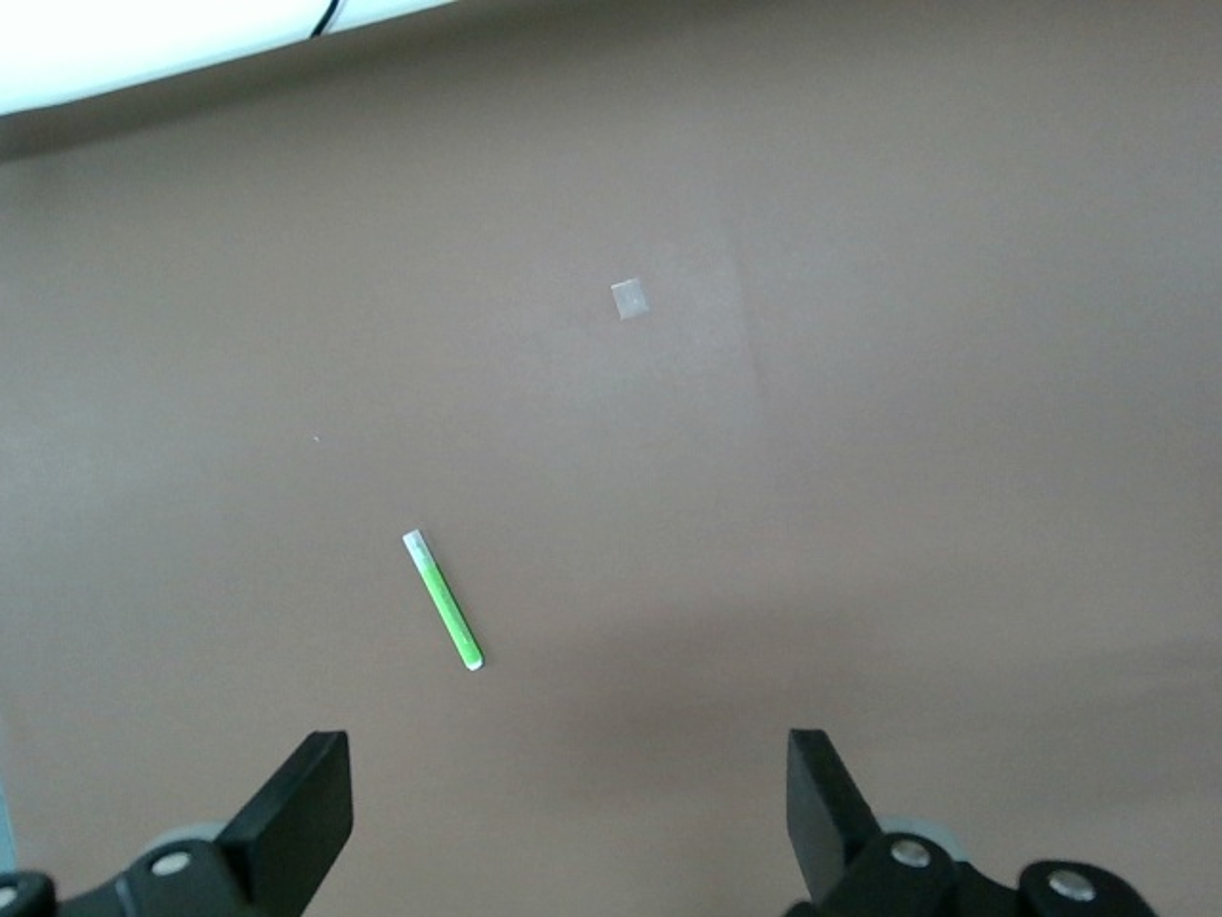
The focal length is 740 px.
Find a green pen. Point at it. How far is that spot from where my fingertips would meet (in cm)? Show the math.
Where the fingertips would meet: pixel (570, 746), depth ≈ 16.4 cm
Green pen: pixel (464, 640), depth ≈ 64.5 cm
Ahead = object depth − fingertip depth = 64.5 − 16.4 = 48.1 cm
Right of the fingertips ≈ -12.2 cm
Down from the fingertips ≈ 9.0 cm
Distance = √(ahead² + right² + down²) = √(48.1² + (-12.2)² + 9.0²) = 50.4 cm
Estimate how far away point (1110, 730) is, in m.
0.60
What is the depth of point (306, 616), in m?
0.67
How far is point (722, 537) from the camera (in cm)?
62.6
